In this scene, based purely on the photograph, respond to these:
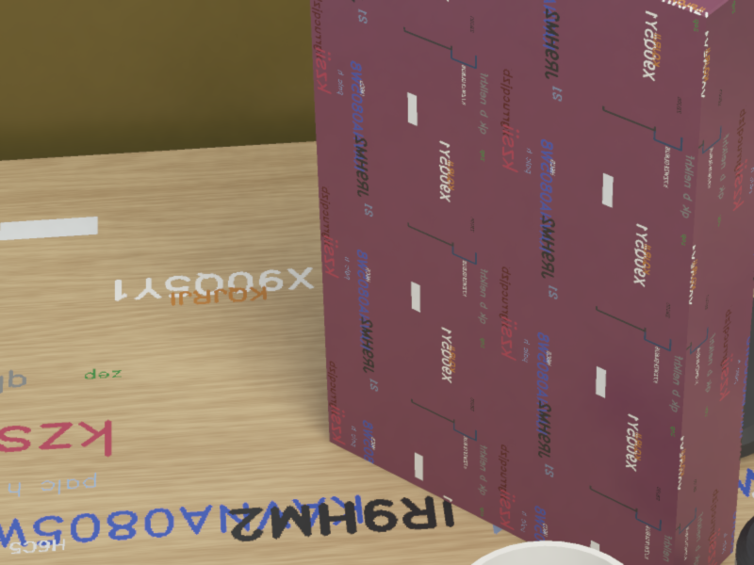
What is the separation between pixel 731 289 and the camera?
3.699 ft

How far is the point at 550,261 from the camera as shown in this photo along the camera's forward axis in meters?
1.14

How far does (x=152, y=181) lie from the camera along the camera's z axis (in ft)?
4.89

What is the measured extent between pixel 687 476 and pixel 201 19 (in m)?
0.46

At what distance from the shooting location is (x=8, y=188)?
4.879ft

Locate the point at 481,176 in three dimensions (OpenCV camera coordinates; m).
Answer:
(0.044, -0.045, 1.141)

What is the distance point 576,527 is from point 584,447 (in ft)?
0.16

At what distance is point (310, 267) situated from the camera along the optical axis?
142.2 centimetres

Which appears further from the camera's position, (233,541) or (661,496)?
(233,541)

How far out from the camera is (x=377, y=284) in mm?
1223

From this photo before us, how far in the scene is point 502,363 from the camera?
3.915 ft

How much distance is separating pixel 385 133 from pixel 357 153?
0.02 m

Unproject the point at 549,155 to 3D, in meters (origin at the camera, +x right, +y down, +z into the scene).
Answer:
(0.071, -0.053, 1.108)

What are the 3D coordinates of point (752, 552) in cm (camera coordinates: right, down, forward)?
(15.1, 10.9, 107.8)

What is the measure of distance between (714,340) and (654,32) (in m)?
0.16

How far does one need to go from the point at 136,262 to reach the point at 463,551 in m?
0.29

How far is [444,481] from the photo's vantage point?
49.75 inches

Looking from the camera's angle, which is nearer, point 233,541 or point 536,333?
point 536,333

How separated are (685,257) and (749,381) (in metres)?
0.24

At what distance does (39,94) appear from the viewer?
4.940 feet
